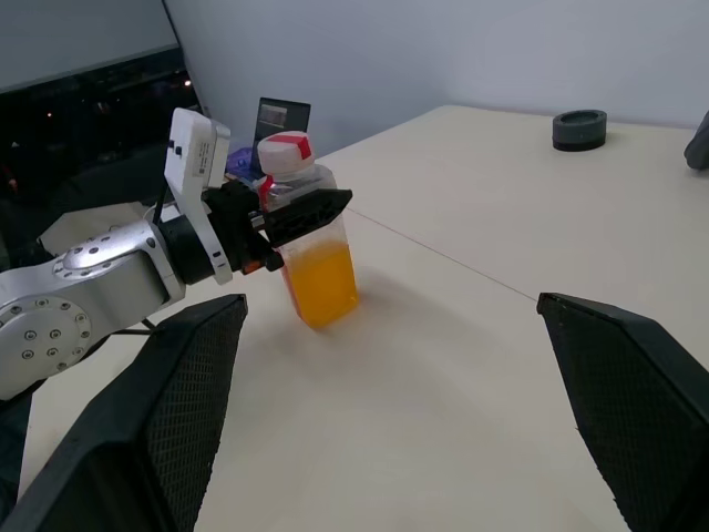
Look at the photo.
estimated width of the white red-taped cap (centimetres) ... 3.6
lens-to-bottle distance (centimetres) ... 35.9
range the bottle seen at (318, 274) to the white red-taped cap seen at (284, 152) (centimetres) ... 10.9
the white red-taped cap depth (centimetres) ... 29.1
